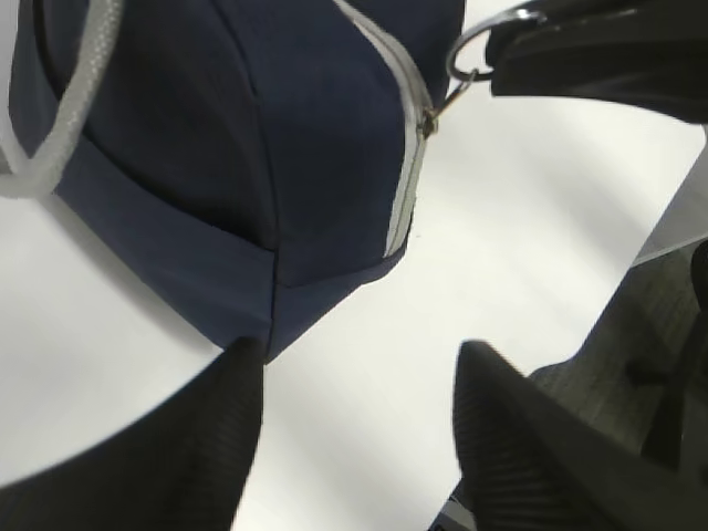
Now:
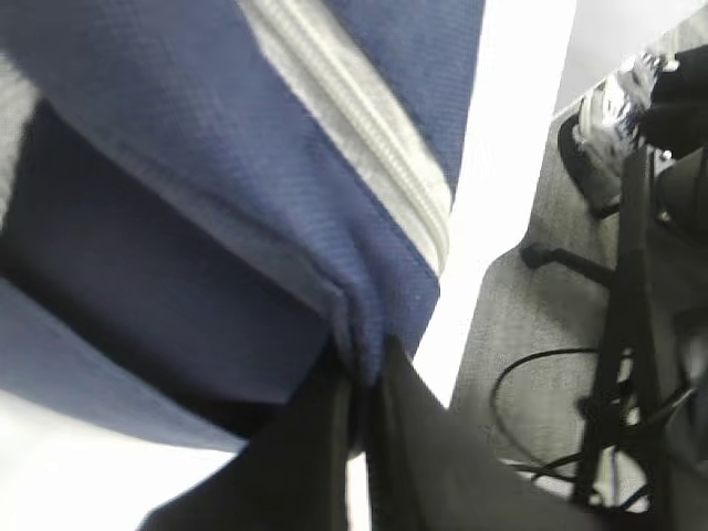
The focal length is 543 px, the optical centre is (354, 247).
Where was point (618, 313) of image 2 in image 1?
[653, 446]
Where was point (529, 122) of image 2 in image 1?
[614, 260]
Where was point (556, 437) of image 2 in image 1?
out of view
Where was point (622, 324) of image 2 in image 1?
[653, 456]
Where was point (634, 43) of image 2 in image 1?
out of view
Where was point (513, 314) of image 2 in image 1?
[602, 425]
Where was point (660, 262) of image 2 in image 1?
[705, 414]
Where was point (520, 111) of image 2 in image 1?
[608, 249]
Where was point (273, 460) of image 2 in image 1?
on the gripper
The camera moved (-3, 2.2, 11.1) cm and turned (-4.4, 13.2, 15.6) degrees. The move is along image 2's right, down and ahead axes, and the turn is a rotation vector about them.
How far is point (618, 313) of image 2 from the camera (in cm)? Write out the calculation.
In image 1: (653, 446)
Lens distortion: small
With the camera's turn undone = (653, 446) rotated by (4.4, -13.2, -15.6) degrees = (534, 322)
Parallax in x = 534 − 618 = -84 px
Pixels from centre = 534 − 354 = 180 px
Depth = (focal length × move right − pixels from centre × move ahead) ÷ parallax = (543 × (-3) − 180 × 11.1) ÷ (-84) = (-1629 − 1998) ÷ (-84) = -3627 ÷ (-84) = 43.2 cm
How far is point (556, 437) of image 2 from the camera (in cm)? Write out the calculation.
In image 1: out of view, so can't triangulate
Depth ≈ 116.0 cm
